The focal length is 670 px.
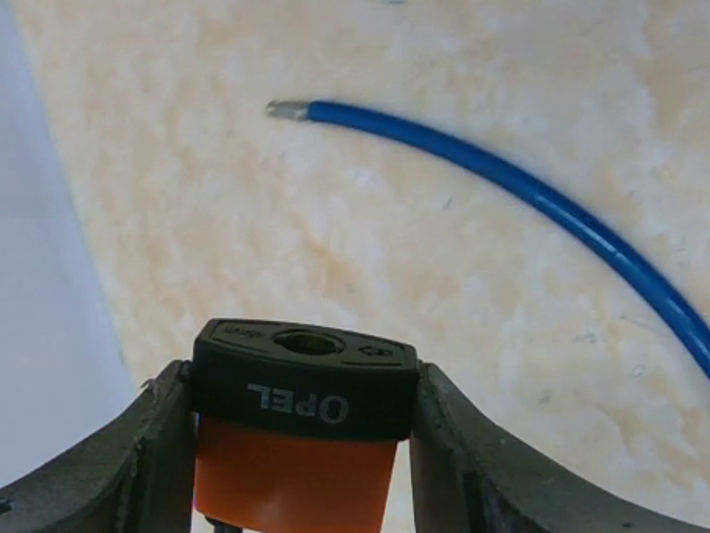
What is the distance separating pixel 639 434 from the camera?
309 millimetres

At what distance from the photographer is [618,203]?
0.959 feet

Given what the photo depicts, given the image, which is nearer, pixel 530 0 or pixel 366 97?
pixel 530 0

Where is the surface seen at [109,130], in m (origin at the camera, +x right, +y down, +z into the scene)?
(-0.184, -0.101, 0.494)

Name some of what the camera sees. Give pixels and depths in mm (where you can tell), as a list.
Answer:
- lock (302, 443): 130 mm
- cable (570, 226)

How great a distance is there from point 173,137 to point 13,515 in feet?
1.358

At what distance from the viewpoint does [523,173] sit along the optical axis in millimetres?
308

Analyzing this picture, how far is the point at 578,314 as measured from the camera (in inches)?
12.34

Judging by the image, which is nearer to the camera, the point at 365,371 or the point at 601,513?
the point at 601,513

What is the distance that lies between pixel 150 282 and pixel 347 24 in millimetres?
260

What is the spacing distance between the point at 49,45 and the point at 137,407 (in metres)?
0.495

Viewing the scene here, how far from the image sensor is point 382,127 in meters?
0.342

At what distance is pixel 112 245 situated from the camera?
1.735ft

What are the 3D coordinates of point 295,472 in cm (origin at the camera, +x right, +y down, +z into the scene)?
(-1.2, 4.1, 13.2)

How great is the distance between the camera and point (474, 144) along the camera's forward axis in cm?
32.4

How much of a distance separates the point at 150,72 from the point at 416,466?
396mm

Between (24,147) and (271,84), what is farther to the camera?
(24,147)

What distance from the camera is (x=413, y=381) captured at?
0.430ft
